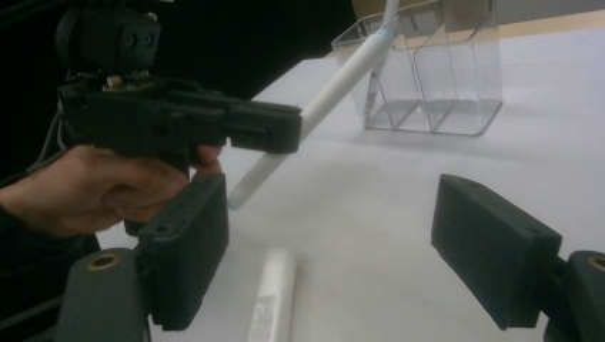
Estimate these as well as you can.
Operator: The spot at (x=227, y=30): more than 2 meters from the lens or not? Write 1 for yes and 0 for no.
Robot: 0
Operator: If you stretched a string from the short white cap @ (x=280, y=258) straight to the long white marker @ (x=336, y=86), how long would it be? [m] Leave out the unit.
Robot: 0.123
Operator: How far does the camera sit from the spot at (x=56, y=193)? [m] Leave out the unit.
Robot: 0.192
